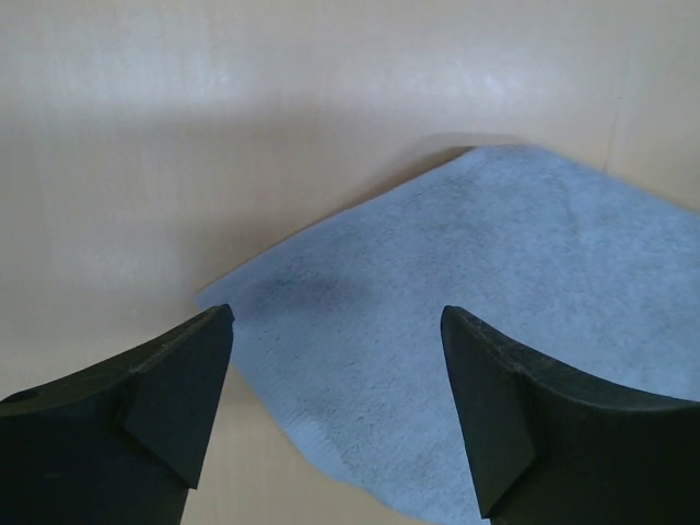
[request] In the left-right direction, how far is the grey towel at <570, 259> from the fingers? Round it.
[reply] Right 11 centimetres
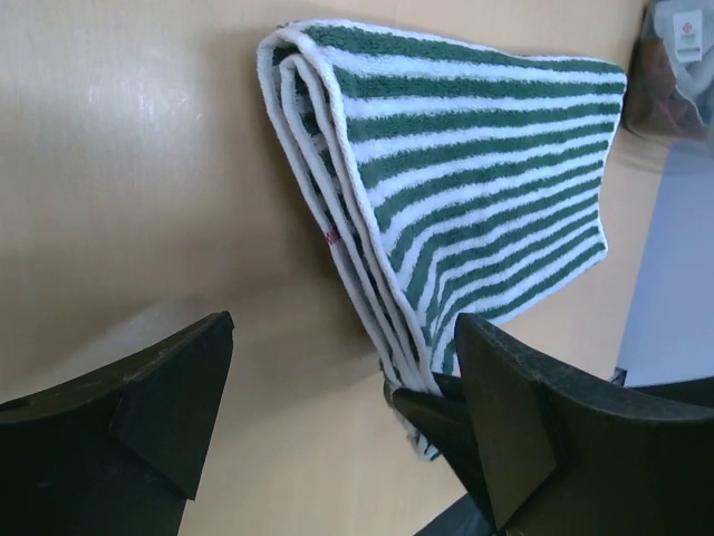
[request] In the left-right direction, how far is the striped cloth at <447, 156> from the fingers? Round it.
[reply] Right 5 centimetres
